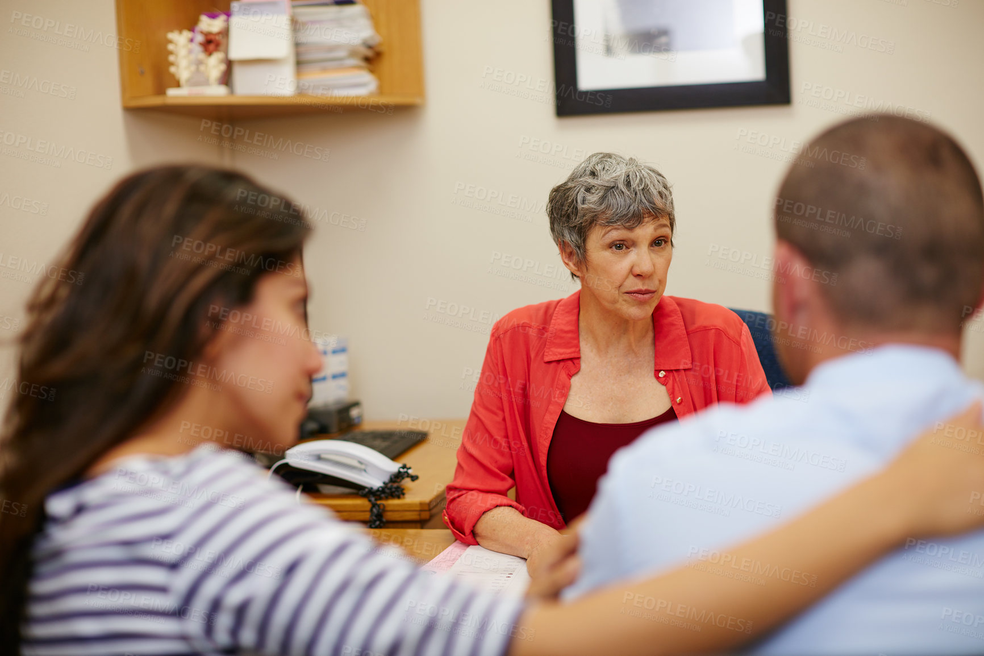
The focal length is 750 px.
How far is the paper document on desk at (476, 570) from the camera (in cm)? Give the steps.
Opposite edges: (432, 559), (527, 588)
Real span across the view ≈ 17.8 cm
Apparent span = sqrt((527 - 432)^2 + (588 - 559)^2) = 99 px
Distance from the camera = focal length * real span / apparent span = 750 * 17.8 / 99 = 134.8 cm
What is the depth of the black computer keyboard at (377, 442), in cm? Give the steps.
Opposite edges: (336, 439), (425, 438)
Real span across the view ≈ 25.5 cm
Apparent span = sqrt((425 - 336)^2 + (439 - 438)^2) = 89 px
Distance from the camera = focal length * real span / apparent span = 750 * 25.5 / 89 = 214.9 cm
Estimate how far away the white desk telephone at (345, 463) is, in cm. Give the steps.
Opposite edges: (285, 451), (395, 473)
Real span across the view ≈ 26.1 cm
Apparent span = sqrt((395 - 285)^2 + (473 - 451)^2) = 112 px
Distance from the camera = focal length * real span / apparent span = 750 * 26.1 / 112 = 174.8 cm
